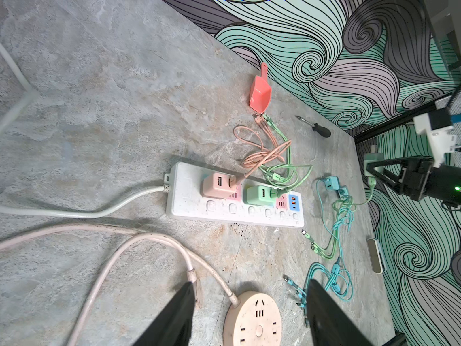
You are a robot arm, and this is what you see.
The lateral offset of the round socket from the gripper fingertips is 5 mm to the right.
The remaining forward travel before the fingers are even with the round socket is 119 mm.
